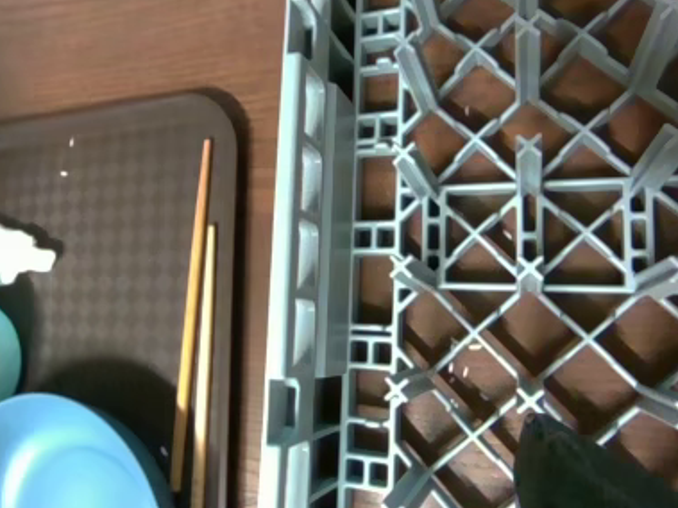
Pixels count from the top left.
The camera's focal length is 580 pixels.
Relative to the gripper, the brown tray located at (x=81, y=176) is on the left.
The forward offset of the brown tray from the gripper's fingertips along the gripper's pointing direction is 37 centimetres.
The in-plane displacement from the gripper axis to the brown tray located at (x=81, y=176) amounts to 14 centimetres to the left and 6 centimetres down.
